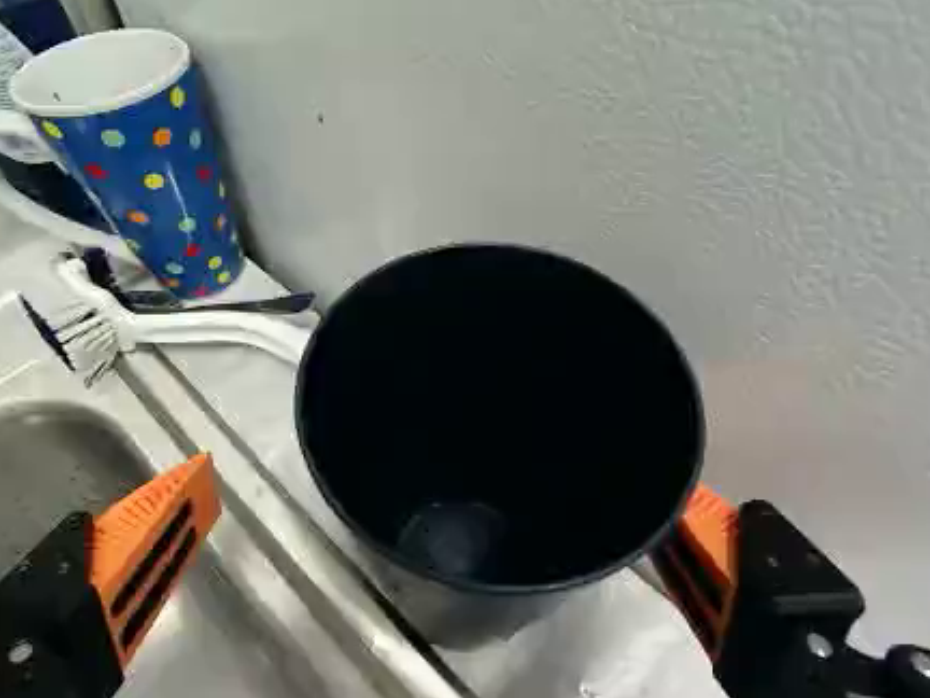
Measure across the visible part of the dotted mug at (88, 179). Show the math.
Physical span: about 12.6 cm
Endpoints: (1, 203), (213, 147)
Span in the image = sqrt((213 - 1)^2 + (203 - 147)^2) = 219 px
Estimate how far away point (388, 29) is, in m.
0.169
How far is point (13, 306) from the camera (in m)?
0.358
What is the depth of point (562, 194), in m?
0.155
